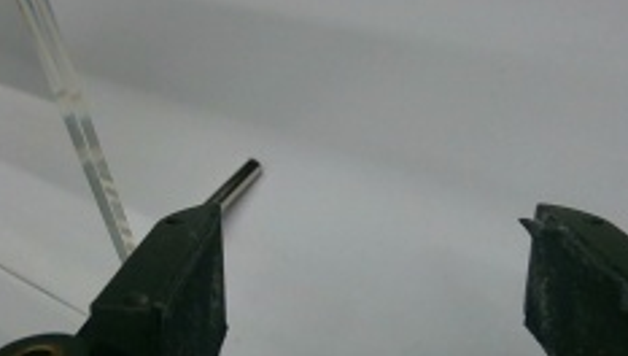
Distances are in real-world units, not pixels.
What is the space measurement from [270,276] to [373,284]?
0.099ft

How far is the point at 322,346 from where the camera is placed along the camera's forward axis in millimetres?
153

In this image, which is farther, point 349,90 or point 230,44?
point 230,44

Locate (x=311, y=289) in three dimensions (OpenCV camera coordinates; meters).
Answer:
(-0.001, 0.032, 0.165)

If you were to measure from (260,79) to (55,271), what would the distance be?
0.102 m

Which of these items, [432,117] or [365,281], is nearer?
[365,281]

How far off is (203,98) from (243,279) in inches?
3.41

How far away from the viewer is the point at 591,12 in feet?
0.729

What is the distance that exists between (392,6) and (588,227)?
177mm

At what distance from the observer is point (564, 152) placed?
0.594 feet

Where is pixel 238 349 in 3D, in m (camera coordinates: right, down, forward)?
(-0.020, 0.046, 0.157)

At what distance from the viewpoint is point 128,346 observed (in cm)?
6.7

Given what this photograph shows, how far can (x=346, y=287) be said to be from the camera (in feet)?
0.538

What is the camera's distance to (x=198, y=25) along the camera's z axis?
26.3cm

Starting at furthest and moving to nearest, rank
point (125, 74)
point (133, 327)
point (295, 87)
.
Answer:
point (125, 74) → point (295, 87) → point (133, 327)

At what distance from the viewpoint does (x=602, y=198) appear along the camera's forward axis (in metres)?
0.168

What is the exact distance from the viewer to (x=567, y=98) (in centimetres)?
19.6

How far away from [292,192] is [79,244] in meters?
0.072

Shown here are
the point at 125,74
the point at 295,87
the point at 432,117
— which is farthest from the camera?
the point at 125,74

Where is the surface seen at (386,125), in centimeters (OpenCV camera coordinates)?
(2.5, -1.8, 20.2)

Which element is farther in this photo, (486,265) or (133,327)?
(486,265)

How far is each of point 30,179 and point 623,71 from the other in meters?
0.213

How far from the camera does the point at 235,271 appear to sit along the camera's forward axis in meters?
0.174
